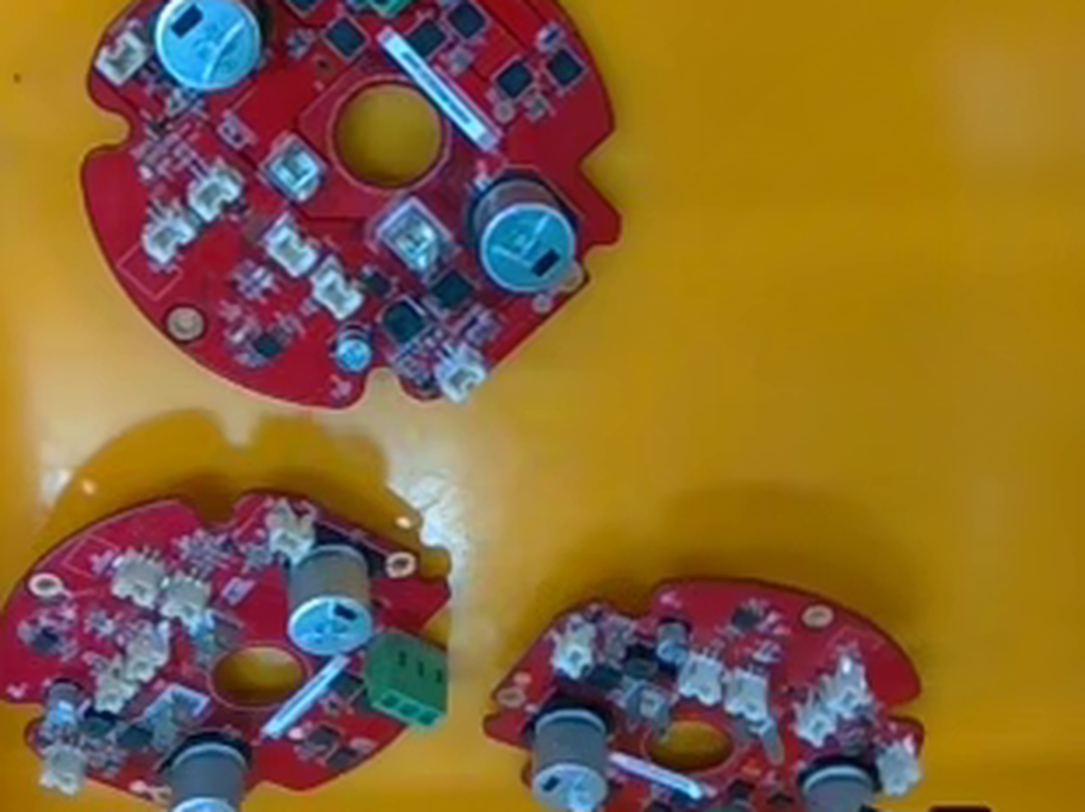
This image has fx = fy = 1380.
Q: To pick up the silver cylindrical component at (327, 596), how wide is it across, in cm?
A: 1.6 centimetres
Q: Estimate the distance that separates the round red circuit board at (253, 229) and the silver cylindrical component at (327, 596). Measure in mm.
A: 75 millimetres
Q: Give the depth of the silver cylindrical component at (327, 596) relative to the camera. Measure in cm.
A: 26.6 centimetres
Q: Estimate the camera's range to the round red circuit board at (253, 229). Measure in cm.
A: 24.3 centimetres
